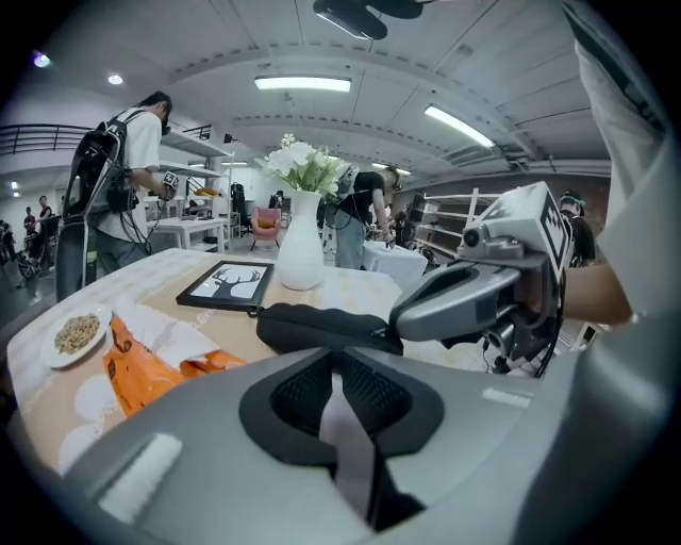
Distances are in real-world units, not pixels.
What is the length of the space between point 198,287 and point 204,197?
2769 mm

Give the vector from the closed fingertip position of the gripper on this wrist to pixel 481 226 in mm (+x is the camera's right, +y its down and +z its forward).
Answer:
(135, -96, 14)

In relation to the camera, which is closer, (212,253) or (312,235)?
(312,235)

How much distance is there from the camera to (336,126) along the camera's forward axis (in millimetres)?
2671

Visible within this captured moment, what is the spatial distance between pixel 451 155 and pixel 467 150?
53.5 centimetres

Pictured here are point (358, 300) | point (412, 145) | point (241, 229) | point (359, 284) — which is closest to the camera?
point (358, 300)

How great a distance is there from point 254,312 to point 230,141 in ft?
17.878

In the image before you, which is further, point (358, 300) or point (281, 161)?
point (358, 300)

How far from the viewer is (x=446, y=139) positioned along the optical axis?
227.8 centimetres

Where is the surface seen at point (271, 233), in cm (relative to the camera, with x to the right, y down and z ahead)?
(-129.6, -73.2, 310.1)

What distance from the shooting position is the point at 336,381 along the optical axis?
16.4 centimetres

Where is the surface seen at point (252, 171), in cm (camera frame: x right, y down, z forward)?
(-257.9, -304.5, 423.1)

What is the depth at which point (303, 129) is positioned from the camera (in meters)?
2.825

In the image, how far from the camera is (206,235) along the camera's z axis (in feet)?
8.494

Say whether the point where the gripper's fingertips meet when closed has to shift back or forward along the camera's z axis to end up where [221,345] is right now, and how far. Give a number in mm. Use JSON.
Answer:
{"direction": "forward", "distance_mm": 65}

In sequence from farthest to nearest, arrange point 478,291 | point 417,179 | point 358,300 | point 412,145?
point 417,179 → point 412,145 → point 358,300 → point 478,291

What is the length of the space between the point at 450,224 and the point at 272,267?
4366 mm

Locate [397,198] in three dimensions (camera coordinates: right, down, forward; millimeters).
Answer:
(2092, -2417, 5000)

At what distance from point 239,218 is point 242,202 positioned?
46.7cm

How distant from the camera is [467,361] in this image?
19.6cm

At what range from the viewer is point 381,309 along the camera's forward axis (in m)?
0.320

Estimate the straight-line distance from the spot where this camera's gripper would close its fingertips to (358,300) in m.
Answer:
0.235

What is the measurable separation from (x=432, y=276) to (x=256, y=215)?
360.8cm

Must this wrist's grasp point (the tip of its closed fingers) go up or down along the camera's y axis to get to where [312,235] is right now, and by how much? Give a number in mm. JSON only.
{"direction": "up", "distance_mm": 123}

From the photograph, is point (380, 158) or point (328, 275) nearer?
point (328, 275)

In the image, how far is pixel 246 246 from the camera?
3187mm

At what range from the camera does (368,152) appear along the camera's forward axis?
12.538ft
